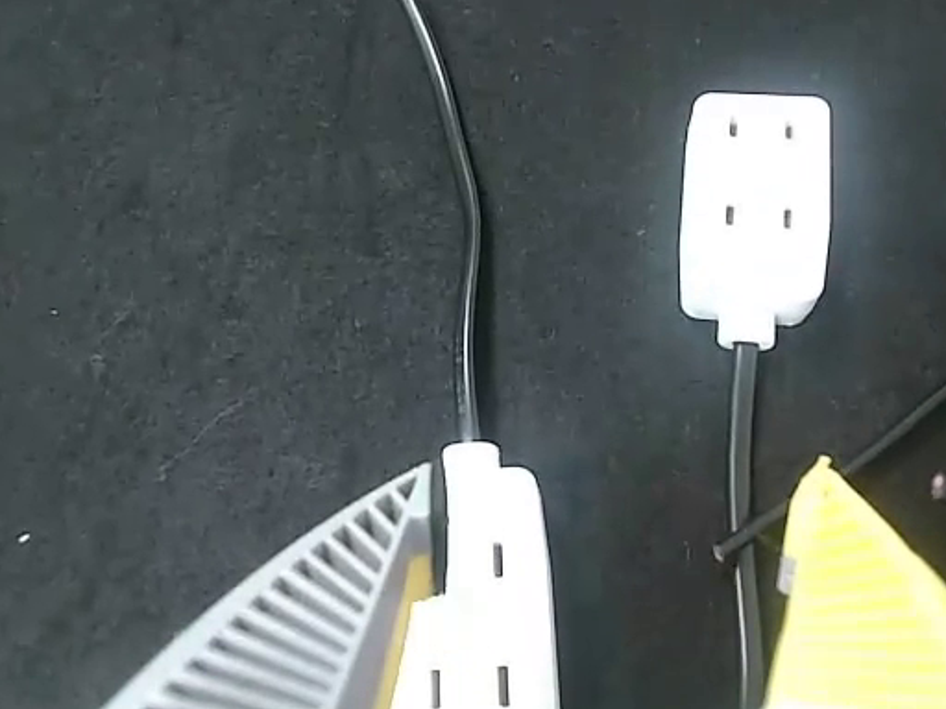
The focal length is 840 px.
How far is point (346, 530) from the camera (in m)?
0.106
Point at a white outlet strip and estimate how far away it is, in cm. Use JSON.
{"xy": [479, 682], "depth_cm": 14.6}
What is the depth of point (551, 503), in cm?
17.5
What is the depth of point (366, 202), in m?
0.204
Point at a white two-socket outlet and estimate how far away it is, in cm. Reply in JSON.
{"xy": [754, 226], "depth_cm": 17.4}
